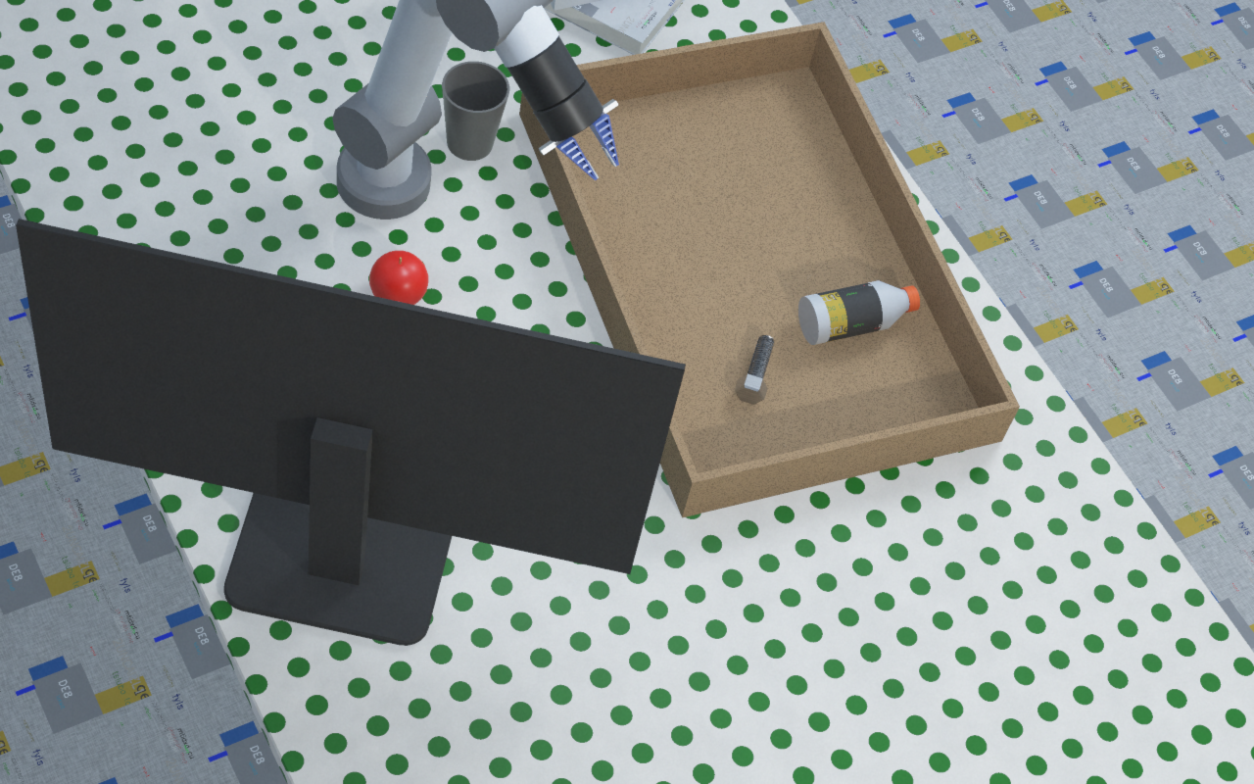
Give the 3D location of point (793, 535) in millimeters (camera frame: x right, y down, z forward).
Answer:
(185, 160, 2456)

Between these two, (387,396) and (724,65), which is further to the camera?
(724,65)

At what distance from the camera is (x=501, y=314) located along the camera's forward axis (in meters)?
2.57

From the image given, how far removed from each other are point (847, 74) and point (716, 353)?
0.43m

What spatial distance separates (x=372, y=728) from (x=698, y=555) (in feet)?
1.35

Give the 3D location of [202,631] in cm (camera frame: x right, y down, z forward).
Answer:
(-60.7, 34.2, 315.3)

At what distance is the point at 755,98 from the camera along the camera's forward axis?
9.202 ft

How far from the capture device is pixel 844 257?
268.0 centimetres

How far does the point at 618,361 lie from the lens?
6.468ft

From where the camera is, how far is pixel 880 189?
271.6 centimetres

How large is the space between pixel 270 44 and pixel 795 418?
0.82 m

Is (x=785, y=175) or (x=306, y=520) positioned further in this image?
(x=785, y=175)

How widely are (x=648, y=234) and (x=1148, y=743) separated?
0.83 m

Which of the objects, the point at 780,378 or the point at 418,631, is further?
the point at 780,378

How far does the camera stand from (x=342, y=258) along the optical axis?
8.487 feet

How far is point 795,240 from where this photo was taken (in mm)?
2685

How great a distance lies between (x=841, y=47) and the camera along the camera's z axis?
12.951 ft
